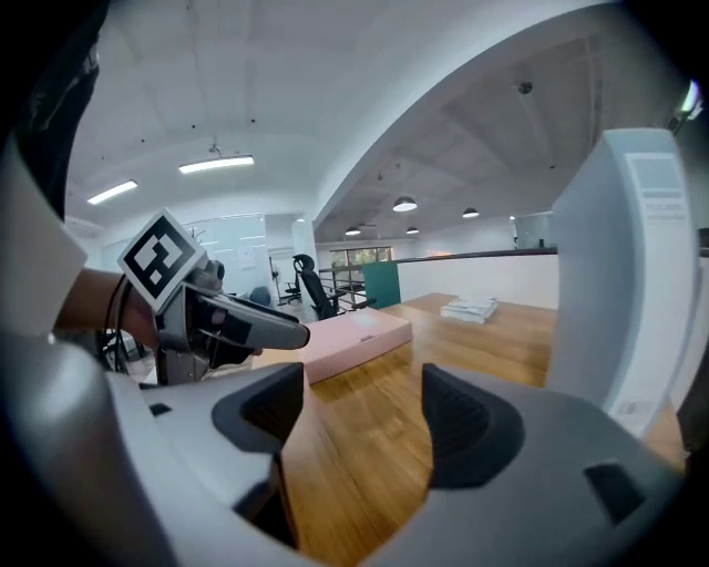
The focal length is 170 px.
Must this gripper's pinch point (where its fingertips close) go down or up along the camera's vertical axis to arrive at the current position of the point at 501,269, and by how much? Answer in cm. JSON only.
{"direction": "up", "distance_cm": 10.8}

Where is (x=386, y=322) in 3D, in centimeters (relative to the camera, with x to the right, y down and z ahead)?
(7.2, 12.4, 48.9)

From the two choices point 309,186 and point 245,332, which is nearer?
point 245,332

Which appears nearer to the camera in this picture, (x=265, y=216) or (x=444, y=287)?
(x=444, y=287)

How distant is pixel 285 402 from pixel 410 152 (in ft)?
14.845

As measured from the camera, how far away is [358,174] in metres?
1.868

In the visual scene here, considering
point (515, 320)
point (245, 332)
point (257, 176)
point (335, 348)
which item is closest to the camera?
point (245, 332)

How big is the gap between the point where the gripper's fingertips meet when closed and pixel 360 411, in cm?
22.4

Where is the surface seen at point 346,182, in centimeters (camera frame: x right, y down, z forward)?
(-21.4, -133.7, 204.9)

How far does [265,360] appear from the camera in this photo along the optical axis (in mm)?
428

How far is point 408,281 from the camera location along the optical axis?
1231 mm

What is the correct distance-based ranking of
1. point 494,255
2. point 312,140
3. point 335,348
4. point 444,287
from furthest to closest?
point 312,140 > point 444,287 > point 494,255 > point 335,348

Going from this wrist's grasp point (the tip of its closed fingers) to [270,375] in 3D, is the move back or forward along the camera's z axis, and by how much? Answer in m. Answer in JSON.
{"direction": "back", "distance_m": 0.041}

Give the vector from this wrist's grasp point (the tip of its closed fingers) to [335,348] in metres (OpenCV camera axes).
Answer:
(-0.057, 0.106, 0.271)

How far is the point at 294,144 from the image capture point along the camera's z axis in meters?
2.505

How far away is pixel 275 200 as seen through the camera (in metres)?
3.176

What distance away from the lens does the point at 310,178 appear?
11.053 ft

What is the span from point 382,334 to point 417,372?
5.08 inches

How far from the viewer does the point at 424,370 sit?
0.082 meters

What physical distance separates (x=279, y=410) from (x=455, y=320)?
25.15 inches

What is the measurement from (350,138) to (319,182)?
1453 mm

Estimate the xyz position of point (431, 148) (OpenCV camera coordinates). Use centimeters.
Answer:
(159.3, -305.2, 308.6)

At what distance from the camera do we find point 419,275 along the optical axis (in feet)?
3.688

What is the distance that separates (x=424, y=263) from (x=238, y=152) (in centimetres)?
353.3

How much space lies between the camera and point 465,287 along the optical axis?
827 millimetres

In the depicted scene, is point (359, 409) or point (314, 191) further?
point (314, 191)

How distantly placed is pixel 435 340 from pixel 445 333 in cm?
5.6
